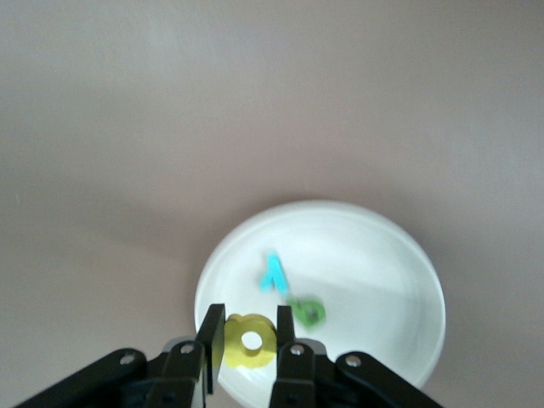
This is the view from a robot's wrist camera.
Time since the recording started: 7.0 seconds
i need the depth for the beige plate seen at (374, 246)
Estimated at 25.9 cm.
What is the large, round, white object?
A plate
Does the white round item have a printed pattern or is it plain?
Plain, no pattern
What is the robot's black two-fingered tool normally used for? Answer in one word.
gripping
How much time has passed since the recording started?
7.0 seconds
